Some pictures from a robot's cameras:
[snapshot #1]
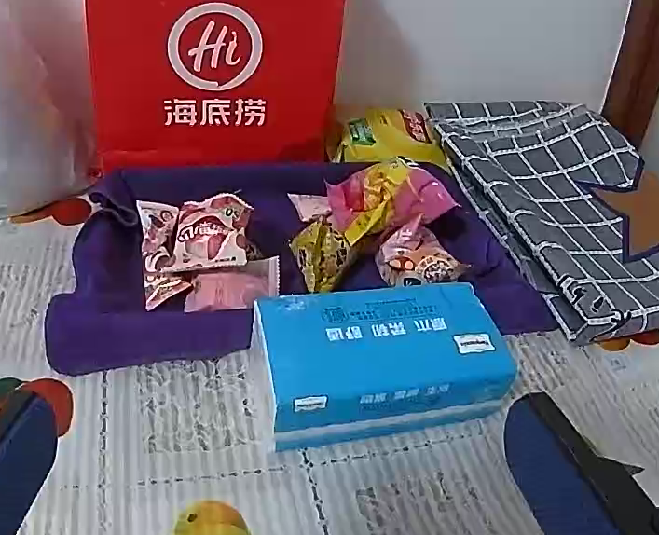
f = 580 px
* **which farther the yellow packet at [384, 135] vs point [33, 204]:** yellow packet at [384, 135]
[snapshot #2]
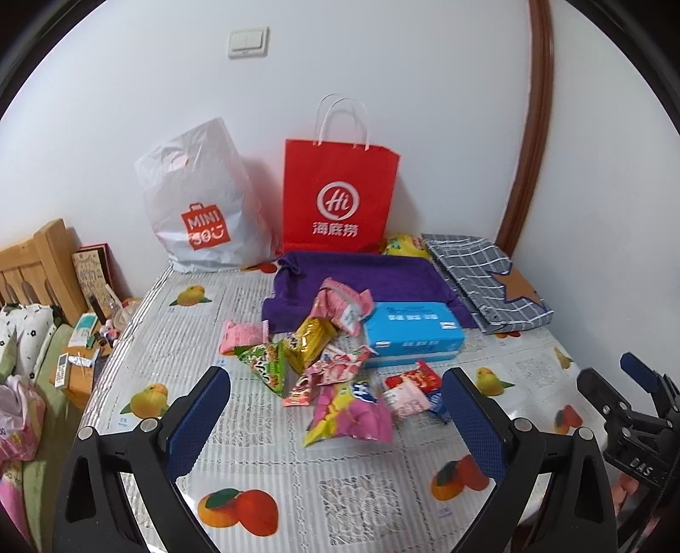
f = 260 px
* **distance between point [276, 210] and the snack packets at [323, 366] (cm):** 43
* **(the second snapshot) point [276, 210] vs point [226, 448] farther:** point [276, 210]
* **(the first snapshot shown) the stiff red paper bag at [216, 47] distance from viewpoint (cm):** 47
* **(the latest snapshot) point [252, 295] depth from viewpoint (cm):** 48
